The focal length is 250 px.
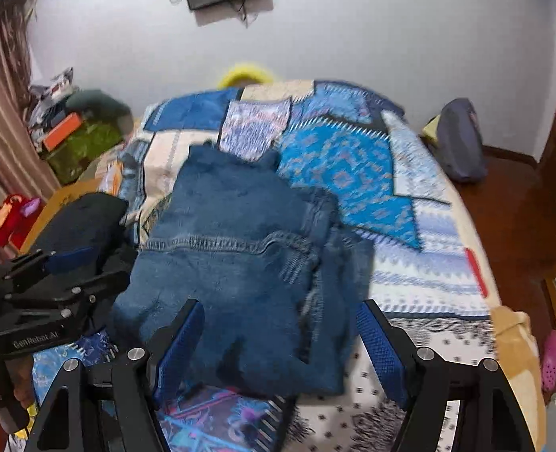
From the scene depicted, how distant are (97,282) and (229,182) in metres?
0.176

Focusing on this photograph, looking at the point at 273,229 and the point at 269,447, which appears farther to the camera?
the point at 273,229

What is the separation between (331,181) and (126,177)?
478 millimetres

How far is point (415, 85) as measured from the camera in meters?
1.025

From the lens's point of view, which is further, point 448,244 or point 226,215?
point 448,244

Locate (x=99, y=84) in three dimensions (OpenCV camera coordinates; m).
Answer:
(-1.212, -0.998, 1.144)

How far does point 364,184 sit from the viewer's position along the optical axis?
1.338 feet

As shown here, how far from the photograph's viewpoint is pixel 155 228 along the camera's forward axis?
0.265m

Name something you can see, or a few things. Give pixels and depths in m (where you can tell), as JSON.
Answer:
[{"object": "patchwork bedspread", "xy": [346, 168], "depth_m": 0.414}, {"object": "tan blanket", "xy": [513, 357]}]

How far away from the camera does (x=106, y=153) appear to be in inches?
36.54

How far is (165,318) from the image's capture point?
19.2 cm

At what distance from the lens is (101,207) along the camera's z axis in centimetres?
36.9

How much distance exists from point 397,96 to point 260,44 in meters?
0.775

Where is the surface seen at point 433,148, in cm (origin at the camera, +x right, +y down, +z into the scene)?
(85.5, -44.2, 112.2)

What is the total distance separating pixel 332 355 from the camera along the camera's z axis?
193mm

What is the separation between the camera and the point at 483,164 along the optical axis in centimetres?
94.0

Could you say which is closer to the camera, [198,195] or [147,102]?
[198,195]

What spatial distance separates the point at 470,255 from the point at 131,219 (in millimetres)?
622
